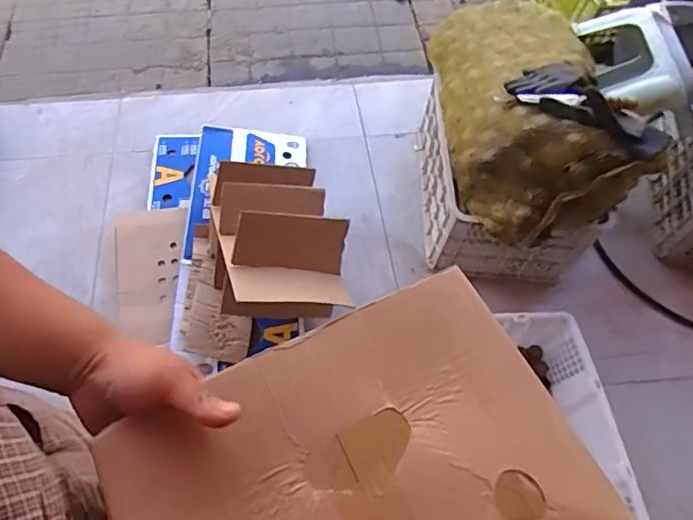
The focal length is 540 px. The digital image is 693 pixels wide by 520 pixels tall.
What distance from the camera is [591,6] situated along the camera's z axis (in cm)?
201.0

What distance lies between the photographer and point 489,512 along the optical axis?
402 mm

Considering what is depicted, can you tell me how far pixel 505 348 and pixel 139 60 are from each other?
209.7cm

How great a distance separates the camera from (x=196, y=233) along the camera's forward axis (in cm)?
148.7

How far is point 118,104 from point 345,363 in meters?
1.83

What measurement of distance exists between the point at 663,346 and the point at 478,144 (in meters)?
0.81

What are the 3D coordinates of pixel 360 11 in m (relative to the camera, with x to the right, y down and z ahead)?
(0.061, -1.075, 2.219)

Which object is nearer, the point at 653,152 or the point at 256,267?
the point at 653,152

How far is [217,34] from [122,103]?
0.55 metres

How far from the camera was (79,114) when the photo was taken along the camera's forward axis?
1.84m

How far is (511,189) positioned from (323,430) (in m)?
0.97

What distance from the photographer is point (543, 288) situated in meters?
1.62

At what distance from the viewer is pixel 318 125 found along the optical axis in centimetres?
187.4

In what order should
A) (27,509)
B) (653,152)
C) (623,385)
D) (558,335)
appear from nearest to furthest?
(27,509)
(653,152)
(558,335)
(623,385)

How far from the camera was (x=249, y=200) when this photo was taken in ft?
4.58

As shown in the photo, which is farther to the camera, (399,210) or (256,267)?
(399,210)

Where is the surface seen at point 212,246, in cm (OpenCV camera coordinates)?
(-36.9, -4.1, 143.5)

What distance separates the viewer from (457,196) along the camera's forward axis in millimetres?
1360

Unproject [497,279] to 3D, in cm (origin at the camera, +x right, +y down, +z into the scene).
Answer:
(42.3, 4.4, 163.4)

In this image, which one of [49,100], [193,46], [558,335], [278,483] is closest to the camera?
[278,483]

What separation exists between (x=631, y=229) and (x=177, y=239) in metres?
1.40

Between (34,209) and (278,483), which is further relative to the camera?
(34,209)

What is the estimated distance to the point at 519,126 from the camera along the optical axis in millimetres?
1177
